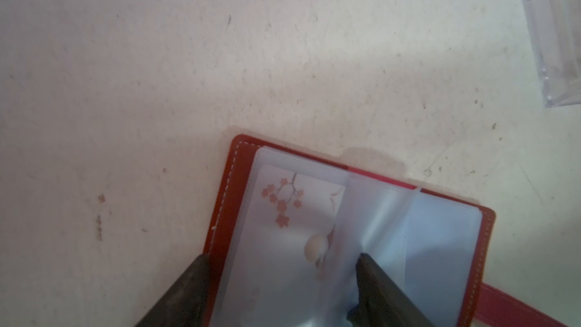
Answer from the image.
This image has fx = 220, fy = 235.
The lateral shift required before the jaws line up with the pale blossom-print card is 0.1 in to the left.
